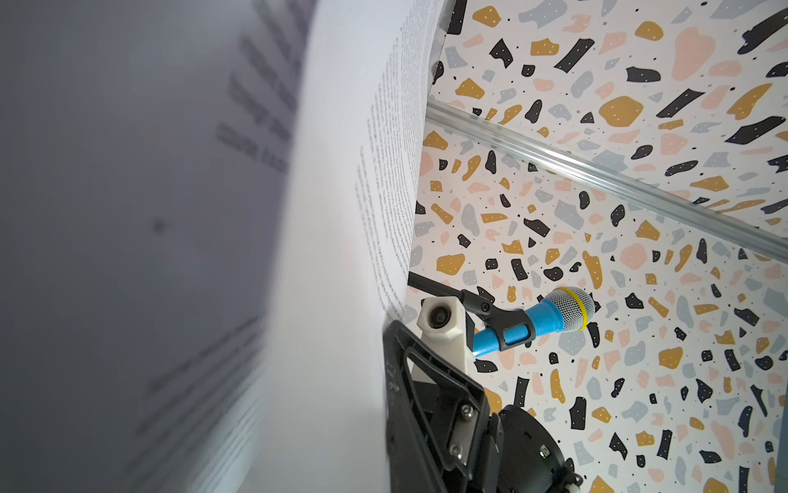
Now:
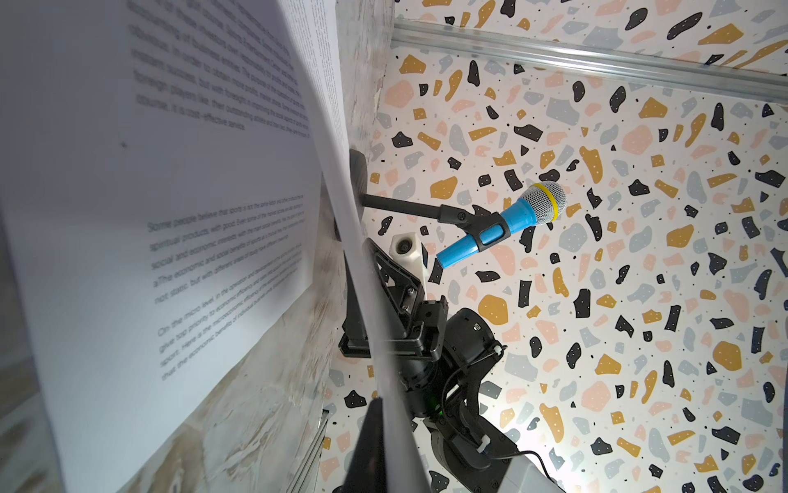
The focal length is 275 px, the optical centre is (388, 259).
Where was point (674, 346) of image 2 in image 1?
[666, 477]
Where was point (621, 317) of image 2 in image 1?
[615, 435]
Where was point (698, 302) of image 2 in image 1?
[688, 430]
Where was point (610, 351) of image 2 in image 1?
[603, 473]
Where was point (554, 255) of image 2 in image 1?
[553, 355]
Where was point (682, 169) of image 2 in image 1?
[672, 291]
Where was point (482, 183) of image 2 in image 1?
[488, 266]
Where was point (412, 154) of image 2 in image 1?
[423, 222]
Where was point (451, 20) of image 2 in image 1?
[478, 111]
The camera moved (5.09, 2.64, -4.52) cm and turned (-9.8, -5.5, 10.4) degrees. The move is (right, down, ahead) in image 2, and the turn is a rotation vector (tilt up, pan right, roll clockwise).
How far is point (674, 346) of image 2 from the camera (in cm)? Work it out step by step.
Same point in image 1: (666, 477)
Lens distortion: small, but non-square pixels can throw off triangulation
Depth by eye ≈ 57.3 cm
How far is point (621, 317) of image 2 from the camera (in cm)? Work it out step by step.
Same point in image 1: (615, 435)
Lens distortion: small, but non-square pixels can throw off triangulation
Depth by eye ≈ 57.1 cm
